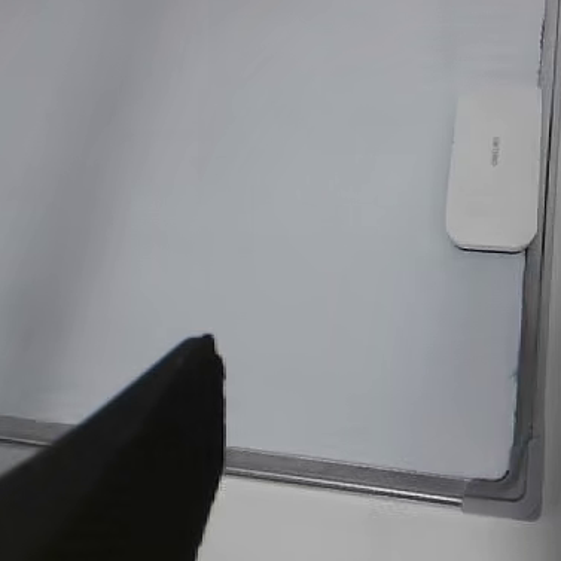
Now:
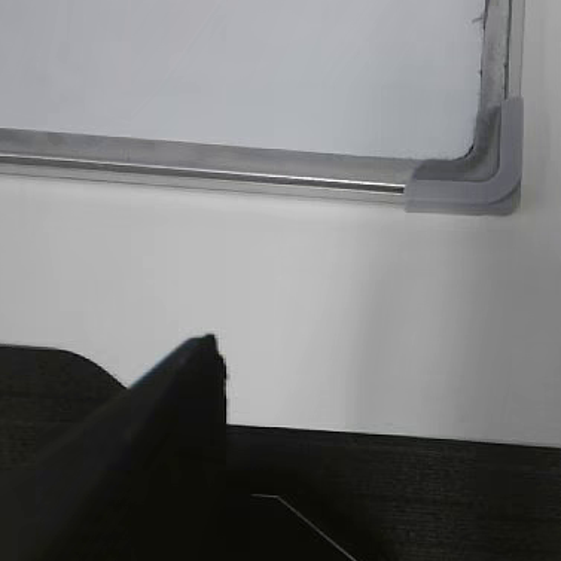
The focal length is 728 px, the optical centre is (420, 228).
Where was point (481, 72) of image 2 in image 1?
[514, 414]
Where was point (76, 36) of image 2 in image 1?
[242, 372]
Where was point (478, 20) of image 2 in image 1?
[513, 375]
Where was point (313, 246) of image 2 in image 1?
[394, 539]
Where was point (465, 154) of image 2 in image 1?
[502, 476]
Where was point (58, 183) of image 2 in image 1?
[225, 481]
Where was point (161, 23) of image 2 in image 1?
[298, 364]
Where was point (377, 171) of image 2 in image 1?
[440, 488]
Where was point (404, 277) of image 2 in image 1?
out of view
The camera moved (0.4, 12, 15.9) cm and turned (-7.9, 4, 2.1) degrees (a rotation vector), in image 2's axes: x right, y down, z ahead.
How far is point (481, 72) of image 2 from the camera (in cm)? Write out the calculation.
In image 1: (514, 414)
Lens distortion: small
Corrected for the turn = (514, 414) rotated by (7.9, -4, -2.1) degrees = (466, 307)
Disparity in y = 307 - 72 = 235 px
Pixels from centre = 307 - 228 = 79 px
Depth = (focal length * move down - pixels from centre * move ahead) / disparity = (728 * 12 - 79 * 15.9) / 235 = (8736 - 1256.1) / 235 = 7479.9 / 235 = 31.8 cm
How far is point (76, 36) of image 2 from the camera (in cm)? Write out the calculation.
In image 1: (242, 372)
Lens distortion: small
Corrected for the turn = (242, 372) rotated by (7.9, -4, -2.1) degrees = (194, 279)
Disparity in y = 279 - 36 = 243 px
Pixels from centre = 279 - 228 = 51 px
Depth = (focal length * move down - pixels from centre * move ahead) / disparity = (728 * 12 - 51 * 15.9) / 243 = (8736 - 810.9) / 243 = 7925.1 / 243 = 32.6 cm
